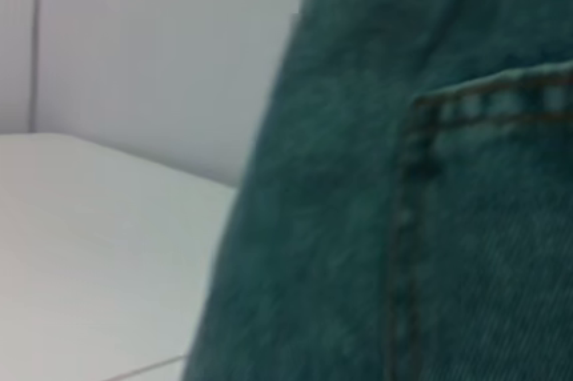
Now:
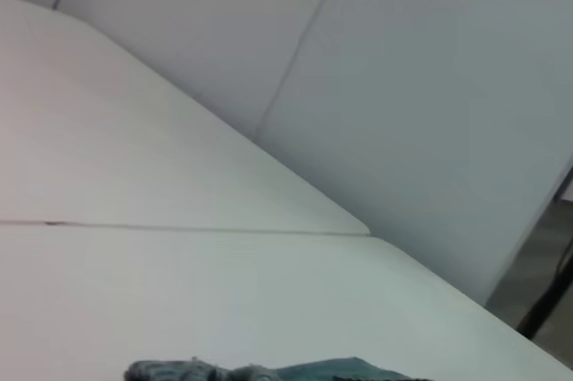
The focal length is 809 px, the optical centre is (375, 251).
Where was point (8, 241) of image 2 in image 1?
out of view
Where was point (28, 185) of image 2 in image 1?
out of view
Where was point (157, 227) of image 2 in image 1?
out of view
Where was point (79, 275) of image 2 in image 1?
out of view
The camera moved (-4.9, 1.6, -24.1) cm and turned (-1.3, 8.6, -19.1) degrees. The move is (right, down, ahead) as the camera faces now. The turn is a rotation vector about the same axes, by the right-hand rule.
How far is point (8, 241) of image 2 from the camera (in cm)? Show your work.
Match in image 1: out of view, so can't triangulate
Estimated depth ~ 49.3 cm
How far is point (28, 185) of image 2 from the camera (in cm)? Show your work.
Match in image 1: out of view, so can't triangulate
Estimated depth ~ 57.9 cm
